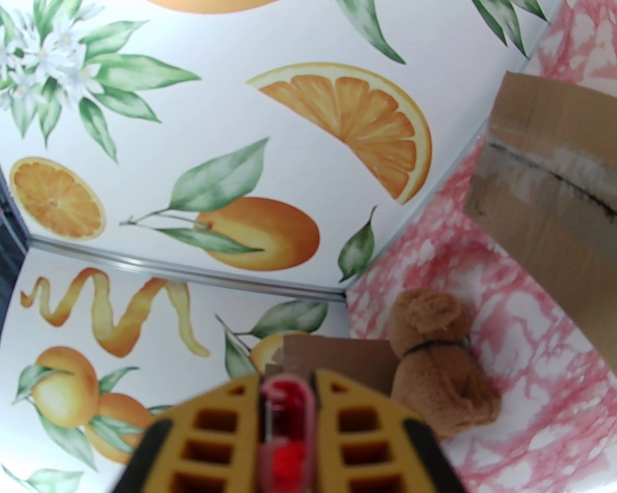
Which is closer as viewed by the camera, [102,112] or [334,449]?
[334,449]

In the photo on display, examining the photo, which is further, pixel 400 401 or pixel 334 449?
pixel 400 401

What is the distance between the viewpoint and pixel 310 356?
1.526ft

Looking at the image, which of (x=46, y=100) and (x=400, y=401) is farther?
(x=46, y=100)

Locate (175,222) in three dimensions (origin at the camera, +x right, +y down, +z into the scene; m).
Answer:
(-0.245, -0.019, 0.663)

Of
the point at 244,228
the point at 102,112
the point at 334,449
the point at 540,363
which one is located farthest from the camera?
the point at 244,228

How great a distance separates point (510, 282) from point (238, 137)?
0.45 metres

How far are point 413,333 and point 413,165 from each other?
293 millimetres

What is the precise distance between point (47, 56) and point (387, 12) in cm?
50.2

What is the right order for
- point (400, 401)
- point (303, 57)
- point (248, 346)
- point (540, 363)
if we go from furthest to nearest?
point (248, 346) > point (303, 57) > point (400, 401) > point (540, 363)

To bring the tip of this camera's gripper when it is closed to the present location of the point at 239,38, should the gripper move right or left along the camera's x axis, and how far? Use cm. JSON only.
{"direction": "left", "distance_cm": 6.6}

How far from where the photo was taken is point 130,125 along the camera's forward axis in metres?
0.46

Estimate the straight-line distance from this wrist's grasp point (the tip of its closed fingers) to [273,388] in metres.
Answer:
0.02

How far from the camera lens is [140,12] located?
30.3 centimetres

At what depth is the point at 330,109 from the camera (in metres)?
0.44

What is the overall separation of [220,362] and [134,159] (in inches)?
19.80

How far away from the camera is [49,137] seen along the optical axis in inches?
17.83

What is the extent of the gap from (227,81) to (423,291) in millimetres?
386

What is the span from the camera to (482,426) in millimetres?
299

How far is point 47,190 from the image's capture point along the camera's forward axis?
0.57 m

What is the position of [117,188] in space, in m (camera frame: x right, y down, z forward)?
(-0.347, -0.086, 0.577)

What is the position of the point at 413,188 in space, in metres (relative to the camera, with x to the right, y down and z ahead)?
(0.232, -0.081, 0.565)

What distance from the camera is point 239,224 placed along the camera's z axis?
664mm

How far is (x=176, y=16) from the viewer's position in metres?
0.32

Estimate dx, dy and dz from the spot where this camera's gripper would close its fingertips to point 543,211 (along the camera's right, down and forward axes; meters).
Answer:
(0.157, -0.061, 0.060)

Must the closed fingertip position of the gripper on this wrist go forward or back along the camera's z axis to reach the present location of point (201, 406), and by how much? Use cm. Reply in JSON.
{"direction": "back", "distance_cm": 2.3}

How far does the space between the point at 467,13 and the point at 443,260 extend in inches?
15.18
